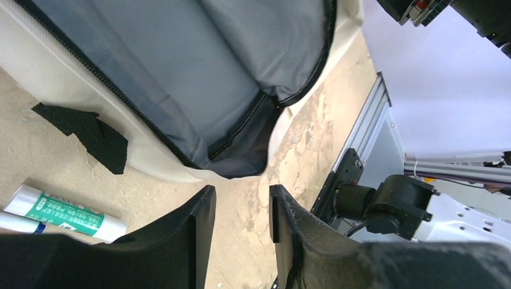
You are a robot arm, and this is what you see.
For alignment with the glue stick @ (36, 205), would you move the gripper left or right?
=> left
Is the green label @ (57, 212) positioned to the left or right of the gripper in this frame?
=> left
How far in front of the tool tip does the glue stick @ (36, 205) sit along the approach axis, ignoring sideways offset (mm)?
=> about 10 millimeters
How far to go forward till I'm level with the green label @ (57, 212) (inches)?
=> about 0.4 inches
